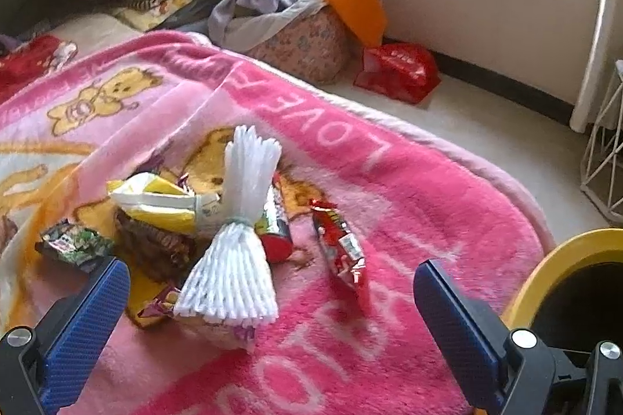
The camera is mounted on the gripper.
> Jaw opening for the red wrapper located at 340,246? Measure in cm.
2.7 cm
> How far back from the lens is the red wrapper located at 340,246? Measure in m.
0.243 m
